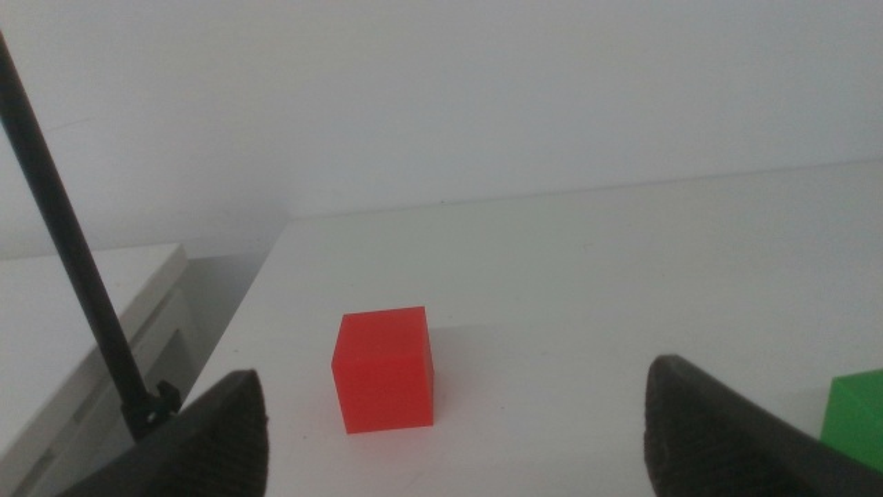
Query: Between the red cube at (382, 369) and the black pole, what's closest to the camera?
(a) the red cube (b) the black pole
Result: (a) the red cube
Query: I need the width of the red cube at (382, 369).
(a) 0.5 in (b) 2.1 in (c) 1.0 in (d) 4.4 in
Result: (b) 2.1 in
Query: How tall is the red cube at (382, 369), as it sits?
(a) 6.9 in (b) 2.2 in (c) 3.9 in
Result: (b) 2.2 in
